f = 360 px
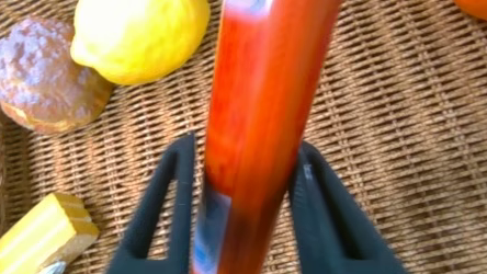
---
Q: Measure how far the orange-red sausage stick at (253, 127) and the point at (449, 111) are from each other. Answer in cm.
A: around 15 centimeters
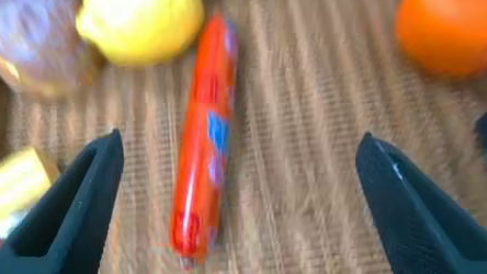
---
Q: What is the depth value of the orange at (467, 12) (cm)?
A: around 21 centimeters
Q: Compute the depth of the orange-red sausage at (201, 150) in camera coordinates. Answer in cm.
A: around 21 centimeters
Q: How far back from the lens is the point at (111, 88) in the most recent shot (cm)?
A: around 26 centimeters
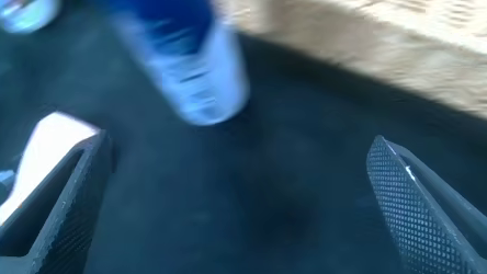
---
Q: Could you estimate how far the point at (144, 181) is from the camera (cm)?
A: around 26 centimeters
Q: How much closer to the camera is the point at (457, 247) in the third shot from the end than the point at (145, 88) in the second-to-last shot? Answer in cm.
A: 8 centimeters
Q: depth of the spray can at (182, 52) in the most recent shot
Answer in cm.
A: around 17 centimeters
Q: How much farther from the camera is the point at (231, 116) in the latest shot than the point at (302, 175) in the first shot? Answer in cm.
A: 16 centimeters
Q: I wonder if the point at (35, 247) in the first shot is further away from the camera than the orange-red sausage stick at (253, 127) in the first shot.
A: yep
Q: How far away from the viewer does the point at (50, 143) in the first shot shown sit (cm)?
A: around 25 centimeters
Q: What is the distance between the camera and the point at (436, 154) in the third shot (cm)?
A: around 24 centimeters
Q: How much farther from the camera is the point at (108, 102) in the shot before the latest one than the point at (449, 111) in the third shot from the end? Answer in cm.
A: 6 centimeters
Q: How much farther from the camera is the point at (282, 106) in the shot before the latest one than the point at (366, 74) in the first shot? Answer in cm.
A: 4 centimeters
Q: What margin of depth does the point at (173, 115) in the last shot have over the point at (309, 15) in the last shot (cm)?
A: around 4 centimeters
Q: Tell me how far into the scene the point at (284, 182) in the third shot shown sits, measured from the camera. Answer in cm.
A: around 25 centimeters
